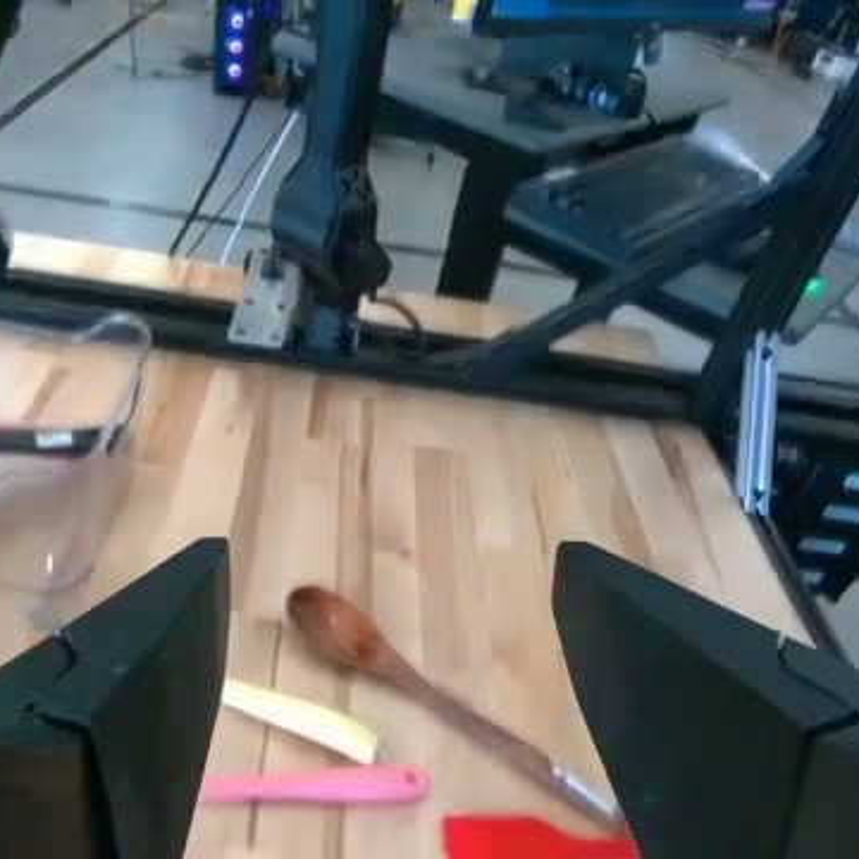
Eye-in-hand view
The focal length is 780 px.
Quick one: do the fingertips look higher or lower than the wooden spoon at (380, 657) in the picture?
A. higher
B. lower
A. higher
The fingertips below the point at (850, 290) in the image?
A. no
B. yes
B. yes
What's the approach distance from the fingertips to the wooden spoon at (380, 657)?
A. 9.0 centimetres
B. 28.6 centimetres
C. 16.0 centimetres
B. 28.6 centimetres
